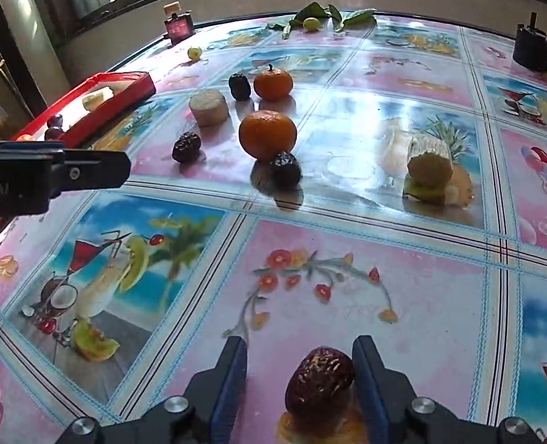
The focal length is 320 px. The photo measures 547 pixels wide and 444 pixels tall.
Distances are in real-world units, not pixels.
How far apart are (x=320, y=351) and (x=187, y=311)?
6.9 centimetres

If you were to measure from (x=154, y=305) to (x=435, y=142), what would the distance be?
174 mm

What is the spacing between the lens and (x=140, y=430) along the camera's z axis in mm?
60

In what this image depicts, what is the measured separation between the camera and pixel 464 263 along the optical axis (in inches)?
5.23

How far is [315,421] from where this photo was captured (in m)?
0.099

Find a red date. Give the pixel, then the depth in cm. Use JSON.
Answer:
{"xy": [319, 387], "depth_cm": 9.5}

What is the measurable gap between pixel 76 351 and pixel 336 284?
0.453 feet

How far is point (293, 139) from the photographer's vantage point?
0.195 meters

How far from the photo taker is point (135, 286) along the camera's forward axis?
160 millimetres

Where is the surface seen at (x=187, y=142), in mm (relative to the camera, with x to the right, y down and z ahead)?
(-62, -59, 221)

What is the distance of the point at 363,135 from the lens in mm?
214

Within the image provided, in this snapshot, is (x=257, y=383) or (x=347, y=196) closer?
(x=257, y=383)

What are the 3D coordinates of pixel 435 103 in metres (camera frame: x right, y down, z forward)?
(0.135, -0.106, 0.235)

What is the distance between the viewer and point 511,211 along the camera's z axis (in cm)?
14.7

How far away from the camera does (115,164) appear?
13.6cm

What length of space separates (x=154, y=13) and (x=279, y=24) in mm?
1196

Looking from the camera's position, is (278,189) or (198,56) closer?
(278,189)

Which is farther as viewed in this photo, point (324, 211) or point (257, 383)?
point (324, 211)

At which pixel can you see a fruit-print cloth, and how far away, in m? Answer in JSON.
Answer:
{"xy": [353, 287], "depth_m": 0.137}
